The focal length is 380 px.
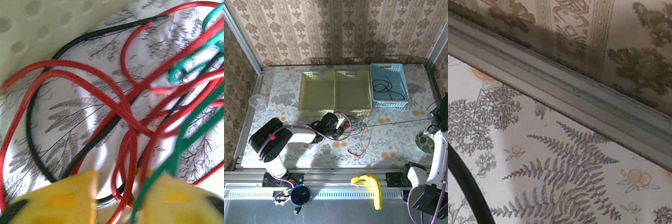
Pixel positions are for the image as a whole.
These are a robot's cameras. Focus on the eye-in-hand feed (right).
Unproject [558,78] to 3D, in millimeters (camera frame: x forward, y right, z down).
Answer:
(367, -3, -33)

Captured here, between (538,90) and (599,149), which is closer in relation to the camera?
(599,149)

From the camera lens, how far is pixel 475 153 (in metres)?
0.328

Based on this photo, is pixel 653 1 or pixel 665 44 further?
pixel 665 44

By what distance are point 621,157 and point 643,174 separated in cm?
2.1

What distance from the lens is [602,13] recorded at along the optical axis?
0.283 m

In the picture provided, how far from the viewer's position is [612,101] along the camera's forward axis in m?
0.368

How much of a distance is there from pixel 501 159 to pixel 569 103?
3.20 inches

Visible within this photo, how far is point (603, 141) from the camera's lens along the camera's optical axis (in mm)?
329

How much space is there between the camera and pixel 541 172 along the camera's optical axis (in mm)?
322

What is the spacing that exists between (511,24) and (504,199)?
0.568 ft

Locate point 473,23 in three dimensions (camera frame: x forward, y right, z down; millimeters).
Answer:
(407, -95, -98)

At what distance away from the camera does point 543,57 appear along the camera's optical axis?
37.5 centimetres

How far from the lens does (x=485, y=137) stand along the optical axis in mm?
333

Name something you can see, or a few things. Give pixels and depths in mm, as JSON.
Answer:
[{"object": "floral table", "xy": [586, 161], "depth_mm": 325}]

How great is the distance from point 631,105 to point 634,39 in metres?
0.095

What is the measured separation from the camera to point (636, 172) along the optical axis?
1.055ft
